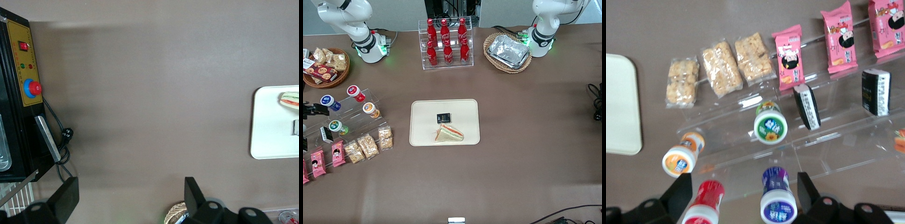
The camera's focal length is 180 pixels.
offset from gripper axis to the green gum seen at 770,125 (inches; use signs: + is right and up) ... [1.2, 0.6]
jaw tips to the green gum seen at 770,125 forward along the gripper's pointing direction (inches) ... 5.6
